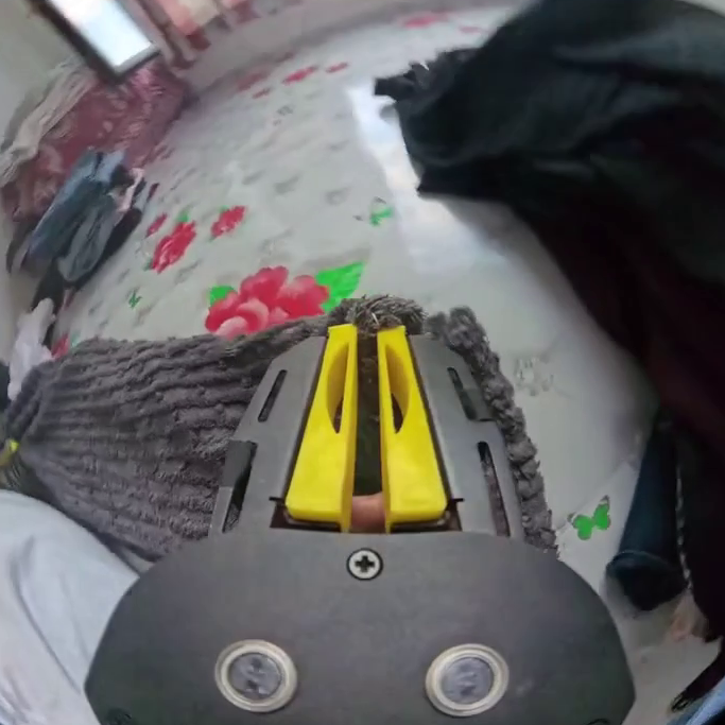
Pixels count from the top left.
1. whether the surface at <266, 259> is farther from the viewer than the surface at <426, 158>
yes
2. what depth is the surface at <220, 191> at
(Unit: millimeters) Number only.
611
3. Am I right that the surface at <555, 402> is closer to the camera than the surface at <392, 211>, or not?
yes
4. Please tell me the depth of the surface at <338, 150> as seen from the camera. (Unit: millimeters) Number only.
505
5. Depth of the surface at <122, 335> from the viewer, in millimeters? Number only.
548
